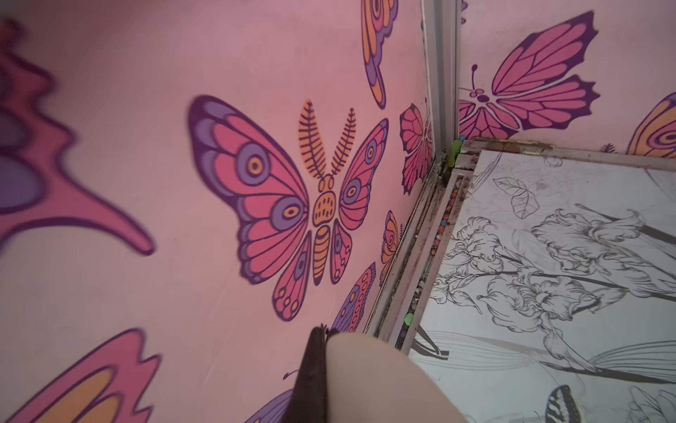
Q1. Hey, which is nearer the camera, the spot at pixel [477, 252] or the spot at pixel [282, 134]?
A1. spot at pixel [282, 134]

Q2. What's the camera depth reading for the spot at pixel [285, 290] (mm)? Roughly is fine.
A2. 190

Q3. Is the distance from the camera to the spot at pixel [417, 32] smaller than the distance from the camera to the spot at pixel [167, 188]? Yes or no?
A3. No.

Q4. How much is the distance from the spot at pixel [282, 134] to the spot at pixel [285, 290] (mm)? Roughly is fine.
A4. 112

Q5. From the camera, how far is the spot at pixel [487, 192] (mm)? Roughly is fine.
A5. 344

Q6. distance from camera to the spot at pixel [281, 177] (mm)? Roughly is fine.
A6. 159

